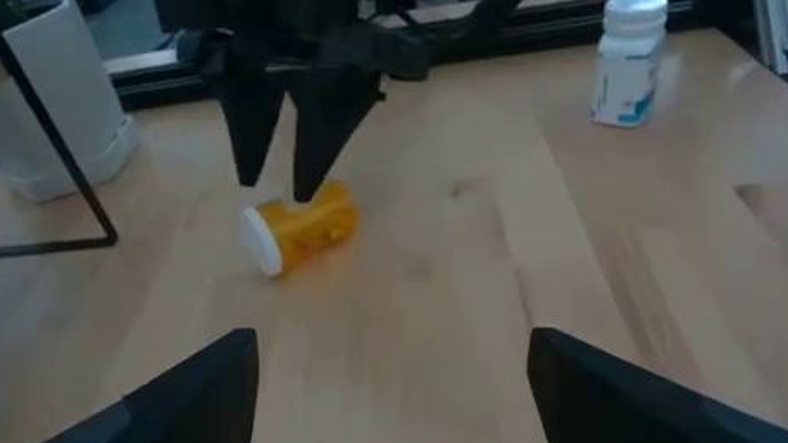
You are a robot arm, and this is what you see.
Input: If we only count the gripper's forward direction, how far is the bottle from the fingertips (m)? Answer in JSON.
Output: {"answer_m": 0.233}
Input: Where is the bottle left-right relative to the gripper fingers, and how far (m)? Answer in JSON. Positive means right.
Output: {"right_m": -0.037}
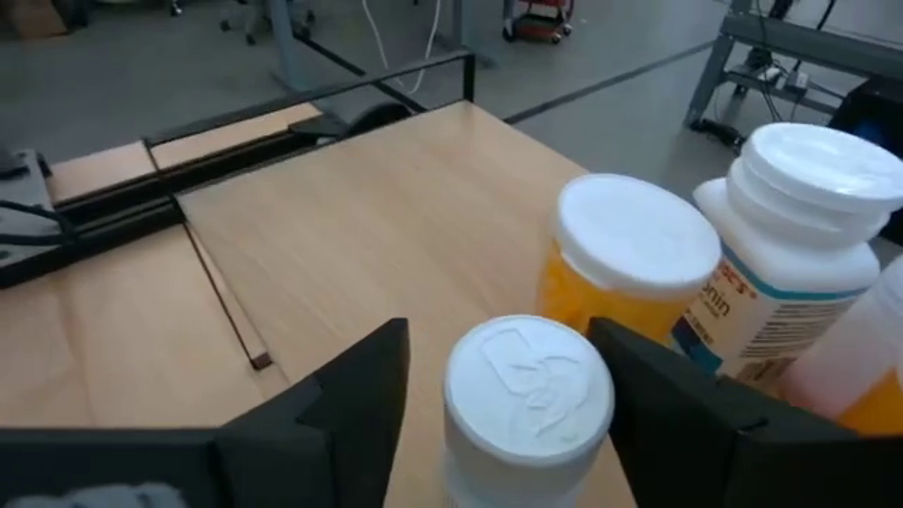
Input: If we only count the gripper's forward direction, how far is the orange bottle located at (631, 268) from the fingertips (m)? Answer in JSON.
Output: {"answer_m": 0.011}
Input: Where is the orange bottle located at (631, 268) left-right relative to the gripper fingers, and how far (m)? Answer in JSON. Use signs: + is right.
Output: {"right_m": 0.034}
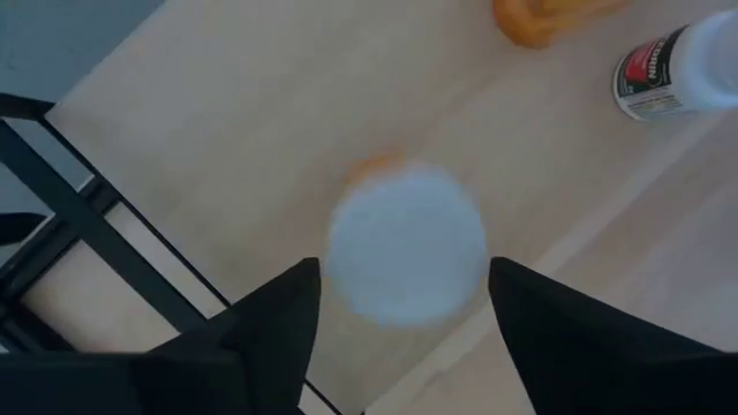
Input: If we only count the gripper's forward direction, how far is the white bottle from the fingertips (m)? Answer in JSON.
Output: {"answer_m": 0.050}
Input: Where is the white cap left-right relative to the gripper fingers, and how far (m)? Answer in JSON. Count right as positive.
Output: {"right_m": -0.003}
